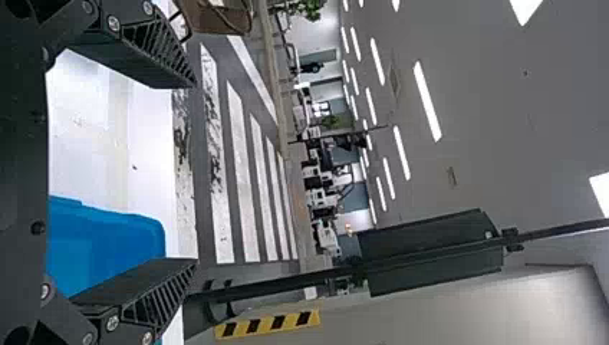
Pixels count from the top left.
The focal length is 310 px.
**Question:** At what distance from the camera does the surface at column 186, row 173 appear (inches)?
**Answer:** 94.1

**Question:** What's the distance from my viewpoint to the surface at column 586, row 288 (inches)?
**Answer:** 81.1

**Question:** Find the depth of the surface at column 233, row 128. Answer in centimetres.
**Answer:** 381.6

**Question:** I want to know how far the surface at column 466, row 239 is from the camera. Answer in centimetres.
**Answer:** 162.0

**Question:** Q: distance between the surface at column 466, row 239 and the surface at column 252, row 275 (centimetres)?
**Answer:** 248.7

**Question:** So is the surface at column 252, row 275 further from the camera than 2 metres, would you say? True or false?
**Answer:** True.

